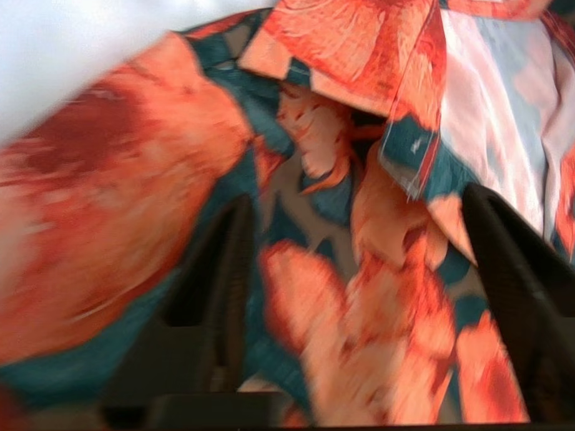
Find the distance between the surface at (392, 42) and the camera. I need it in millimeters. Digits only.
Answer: 166
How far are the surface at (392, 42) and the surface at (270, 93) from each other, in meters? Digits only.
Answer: 0.056
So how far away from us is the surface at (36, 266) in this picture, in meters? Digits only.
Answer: 0.115
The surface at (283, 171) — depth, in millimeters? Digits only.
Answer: 161
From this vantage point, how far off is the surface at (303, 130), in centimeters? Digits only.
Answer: 16.7
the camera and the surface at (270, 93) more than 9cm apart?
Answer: Yes
